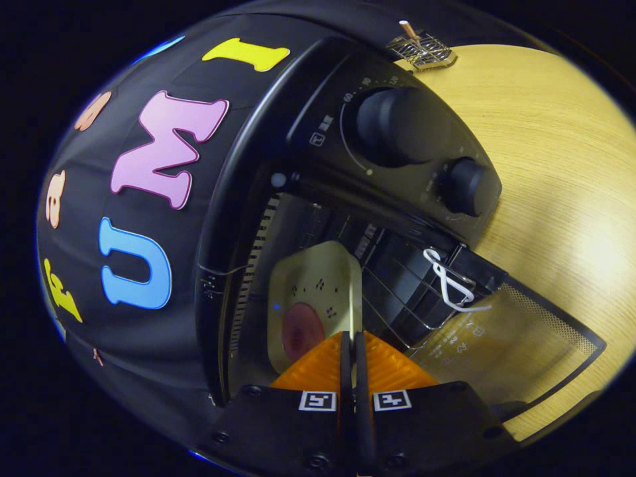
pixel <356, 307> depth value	14 centimeters
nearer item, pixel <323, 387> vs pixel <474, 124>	pixel <323, 387>
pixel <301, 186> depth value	8 centimeters
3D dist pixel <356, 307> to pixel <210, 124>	62 centimeters
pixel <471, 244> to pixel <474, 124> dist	18 centimeters
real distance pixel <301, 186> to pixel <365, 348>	10 centimeters
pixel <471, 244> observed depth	14 centimeters
